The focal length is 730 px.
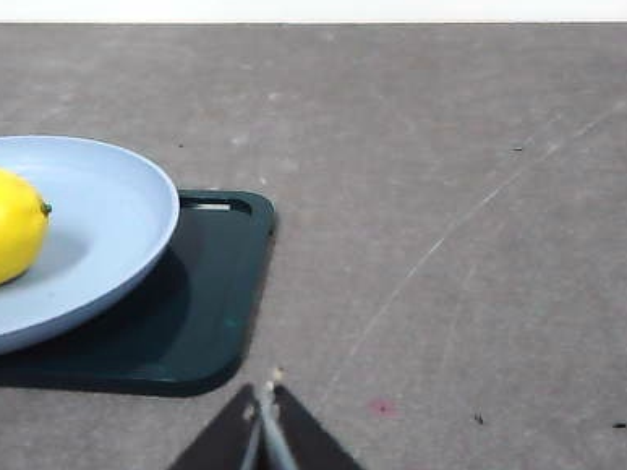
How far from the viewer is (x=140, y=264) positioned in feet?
1.054

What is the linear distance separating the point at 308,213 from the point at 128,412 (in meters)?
0.176

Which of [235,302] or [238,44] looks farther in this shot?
[238,44]

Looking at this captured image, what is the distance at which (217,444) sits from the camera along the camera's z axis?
0.102 m

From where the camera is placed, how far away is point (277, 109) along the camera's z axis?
55.9cm

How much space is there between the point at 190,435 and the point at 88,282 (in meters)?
0.105

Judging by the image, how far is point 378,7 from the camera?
74.2 centimetres

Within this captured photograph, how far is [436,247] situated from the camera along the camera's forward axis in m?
0.396

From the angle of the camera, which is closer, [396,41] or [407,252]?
[407,252]

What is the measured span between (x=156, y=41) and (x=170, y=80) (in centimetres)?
10.8

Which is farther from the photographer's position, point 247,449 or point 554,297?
point 554,297

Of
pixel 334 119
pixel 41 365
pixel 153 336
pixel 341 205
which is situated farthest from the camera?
pixel 334 119

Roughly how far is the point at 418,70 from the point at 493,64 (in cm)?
6.5

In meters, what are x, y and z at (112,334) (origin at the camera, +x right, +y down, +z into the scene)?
(-0.091, 0.045, 0.323)

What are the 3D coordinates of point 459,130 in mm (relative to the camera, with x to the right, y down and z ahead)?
(102, -73, 525)

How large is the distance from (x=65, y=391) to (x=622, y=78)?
504 millimetres

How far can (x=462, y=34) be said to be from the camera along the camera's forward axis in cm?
71.1

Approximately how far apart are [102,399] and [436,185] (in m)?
0.248

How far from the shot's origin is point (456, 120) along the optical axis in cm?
53.9

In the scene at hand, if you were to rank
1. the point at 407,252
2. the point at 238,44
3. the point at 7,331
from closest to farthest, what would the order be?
the point at 7,331, the point at 407,252, the point at 238,44

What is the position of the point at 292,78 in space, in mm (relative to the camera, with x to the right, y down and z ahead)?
(-18, -131, 617)

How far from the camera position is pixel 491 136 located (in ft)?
1.694

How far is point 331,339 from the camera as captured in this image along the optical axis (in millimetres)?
330
